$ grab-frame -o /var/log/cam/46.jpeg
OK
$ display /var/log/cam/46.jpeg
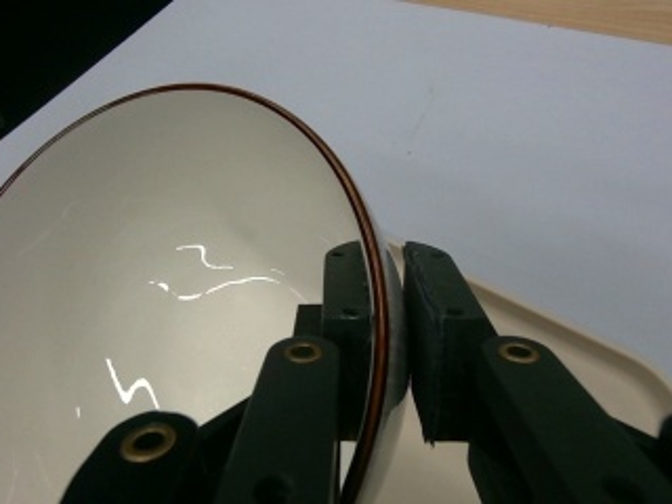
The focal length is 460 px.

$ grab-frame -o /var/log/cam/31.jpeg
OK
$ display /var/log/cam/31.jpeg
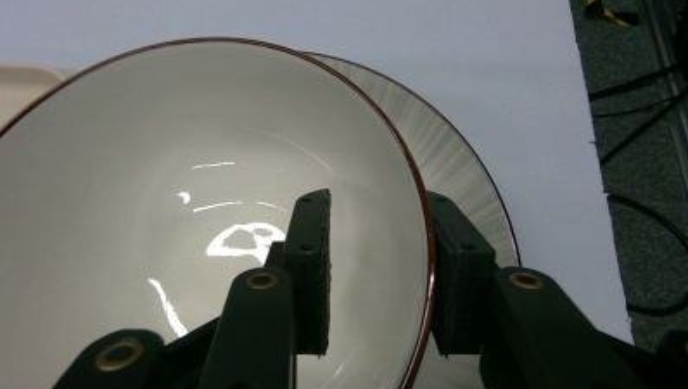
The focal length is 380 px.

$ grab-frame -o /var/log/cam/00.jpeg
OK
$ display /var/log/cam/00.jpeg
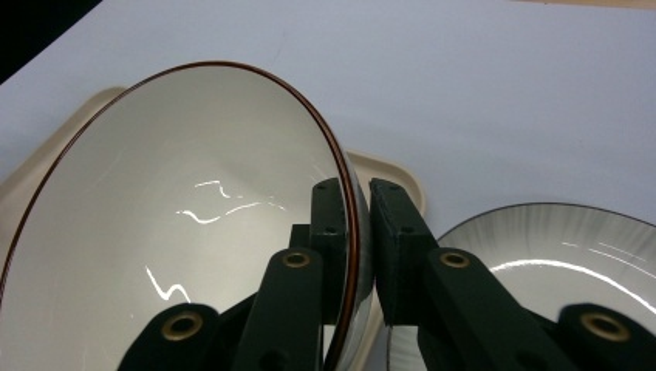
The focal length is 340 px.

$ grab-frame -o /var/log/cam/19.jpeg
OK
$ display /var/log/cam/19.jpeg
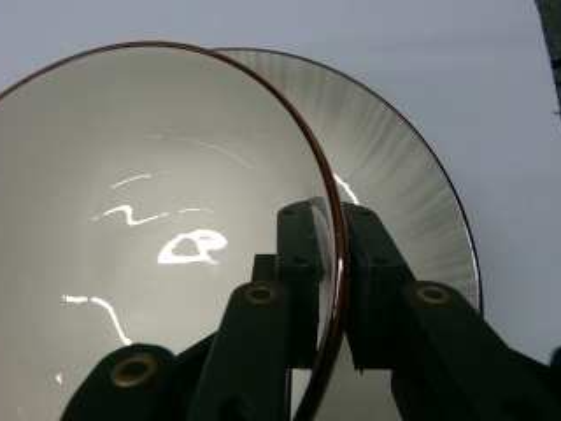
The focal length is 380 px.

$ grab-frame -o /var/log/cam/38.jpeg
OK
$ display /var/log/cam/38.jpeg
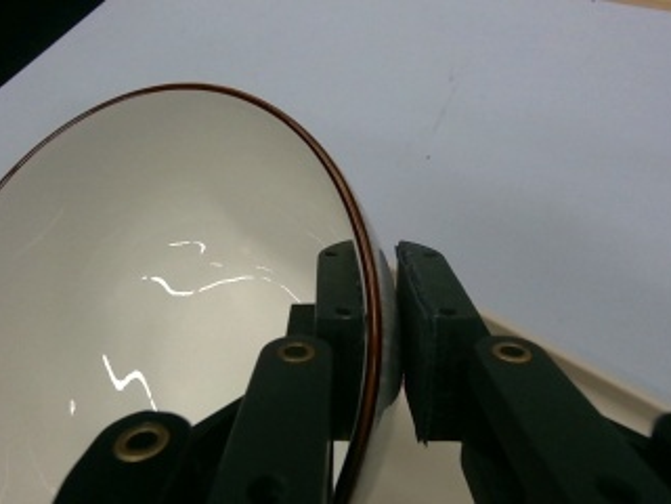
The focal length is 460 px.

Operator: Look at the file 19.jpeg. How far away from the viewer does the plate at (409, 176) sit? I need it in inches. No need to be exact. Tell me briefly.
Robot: I'd say 5 in.
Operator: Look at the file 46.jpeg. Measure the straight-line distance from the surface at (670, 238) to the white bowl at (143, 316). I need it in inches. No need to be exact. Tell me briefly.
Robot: The distance is about 10 in.
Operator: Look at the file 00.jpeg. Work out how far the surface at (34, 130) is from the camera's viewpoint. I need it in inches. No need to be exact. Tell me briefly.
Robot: The depth is 15 in.
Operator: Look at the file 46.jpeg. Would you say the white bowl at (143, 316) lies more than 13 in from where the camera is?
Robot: no
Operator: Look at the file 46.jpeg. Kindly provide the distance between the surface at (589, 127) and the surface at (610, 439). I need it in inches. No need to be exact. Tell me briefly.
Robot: Close to 11 in.
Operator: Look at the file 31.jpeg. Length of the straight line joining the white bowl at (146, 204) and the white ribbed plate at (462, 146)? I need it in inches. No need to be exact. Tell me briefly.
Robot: ~5 in
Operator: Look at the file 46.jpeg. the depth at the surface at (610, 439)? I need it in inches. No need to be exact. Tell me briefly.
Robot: The camera is 2 in from the surface at (610, 439).
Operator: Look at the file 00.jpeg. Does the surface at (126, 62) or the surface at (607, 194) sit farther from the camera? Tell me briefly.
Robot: The surface at (126, 62) is further.
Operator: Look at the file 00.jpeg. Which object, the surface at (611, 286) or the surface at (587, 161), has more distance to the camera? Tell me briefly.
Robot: That's the surface at (587, 161).
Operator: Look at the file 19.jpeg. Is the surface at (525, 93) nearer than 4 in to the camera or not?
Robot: no
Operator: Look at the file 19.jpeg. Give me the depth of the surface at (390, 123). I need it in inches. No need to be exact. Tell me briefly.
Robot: The camera is 5 in from the surface at (390, 123).
